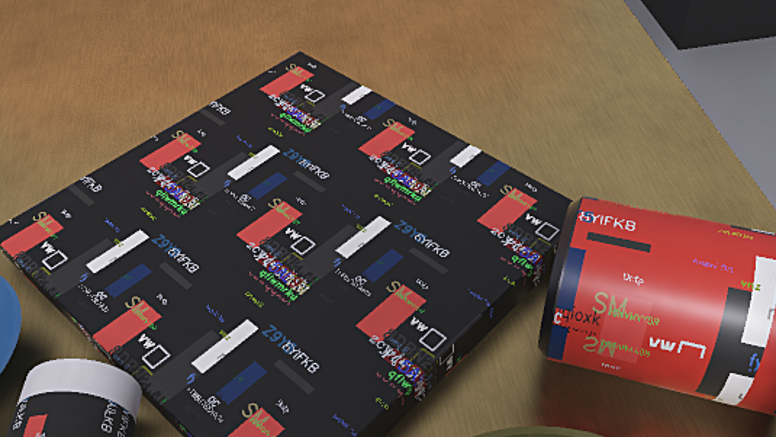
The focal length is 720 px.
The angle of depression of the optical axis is 46°.
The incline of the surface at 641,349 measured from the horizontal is 75°.
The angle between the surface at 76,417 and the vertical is 63°.
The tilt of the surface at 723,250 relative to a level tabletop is 0°.
